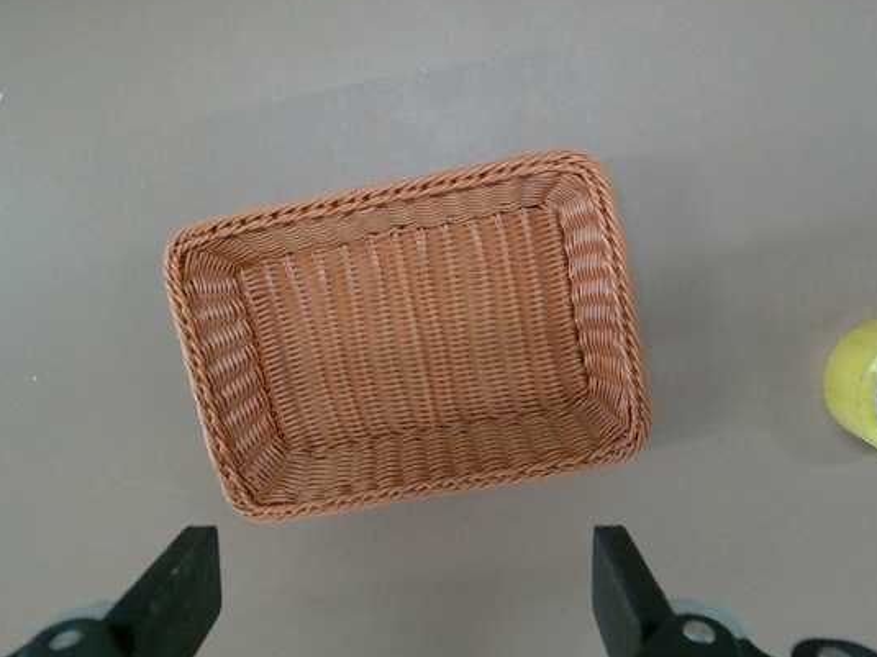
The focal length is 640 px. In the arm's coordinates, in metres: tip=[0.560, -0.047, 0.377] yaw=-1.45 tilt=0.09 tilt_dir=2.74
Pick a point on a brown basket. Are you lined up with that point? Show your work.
Brown basket: at (415, 338)
Where the gripper would land: (455, 301)
Offset right in the picture ≈ -0.034 m
Offset up in the picture ≈ -0.031 m
Picture right, in the arm's axes = (cos(yaw), sin(yaw)) = (cos(-1.45), sin(-1.45)) = (0.121, -0.993)
Picture up, in the arm's axes = (-sin(yaw), cos(yaw)) = (0.993, 0.121)
Move = offset right * picture right + offset up * picture up = -0.034 * (0.121, -0.993) + (-0.031) * (0.993, 0.121) = (-0.035, 0.030) m
Goal = tip + move = (0.560, -0.047) + (-0.035, 0.030) = (0.525, -0.017) m
Length of the move = sqrt((-0.035)^2 + 0.030^2) = 0.046 m
Lined up (within 0.02 m)? 0.046 >= 0.02, so no
